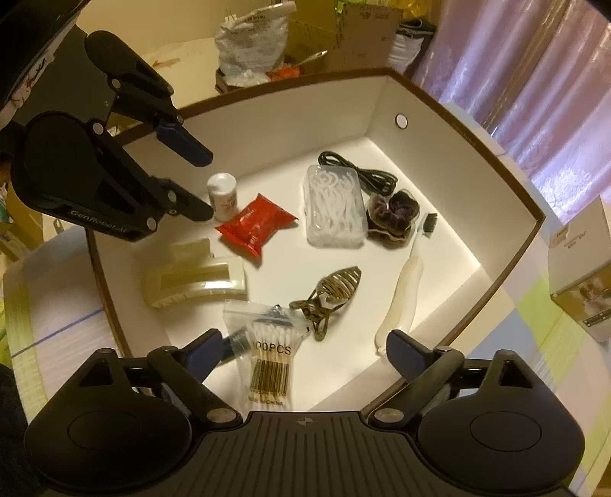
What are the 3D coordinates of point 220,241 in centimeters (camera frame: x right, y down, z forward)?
(-7.6, -1.8, 26.1)

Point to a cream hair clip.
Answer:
[195, 281]

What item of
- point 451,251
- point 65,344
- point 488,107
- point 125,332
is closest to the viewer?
point 125,332

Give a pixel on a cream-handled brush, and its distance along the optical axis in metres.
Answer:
(403, 296), 0.258 metres

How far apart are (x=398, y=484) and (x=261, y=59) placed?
1048mm

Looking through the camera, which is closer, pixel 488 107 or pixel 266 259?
pixel 266 259

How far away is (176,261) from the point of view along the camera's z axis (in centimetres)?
22.7

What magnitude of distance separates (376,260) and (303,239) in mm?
76

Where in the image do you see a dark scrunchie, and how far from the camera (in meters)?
[393,214], 0.268 meters

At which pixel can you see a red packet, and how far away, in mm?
(254, 224), 256 mm

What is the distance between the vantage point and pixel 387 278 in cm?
26.9

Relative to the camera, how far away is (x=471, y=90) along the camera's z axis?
0.969 meters

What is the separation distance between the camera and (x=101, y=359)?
0.226ft

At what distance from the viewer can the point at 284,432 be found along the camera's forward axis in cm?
5.1

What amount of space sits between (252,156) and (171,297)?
0.172 m

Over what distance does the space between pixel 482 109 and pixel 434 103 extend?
1.137 m

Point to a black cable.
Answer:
(362, 174)

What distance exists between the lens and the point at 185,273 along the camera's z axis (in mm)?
223

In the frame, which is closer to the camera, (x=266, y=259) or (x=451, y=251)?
(x=266, y=259)

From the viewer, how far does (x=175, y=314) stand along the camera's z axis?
0.227 m

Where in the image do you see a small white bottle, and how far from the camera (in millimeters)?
(222, 195), 237 millimeters

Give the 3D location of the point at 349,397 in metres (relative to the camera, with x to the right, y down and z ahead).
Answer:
(0.040, 0.111, 0.211)

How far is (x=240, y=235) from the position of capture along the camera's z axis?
0.250 metres
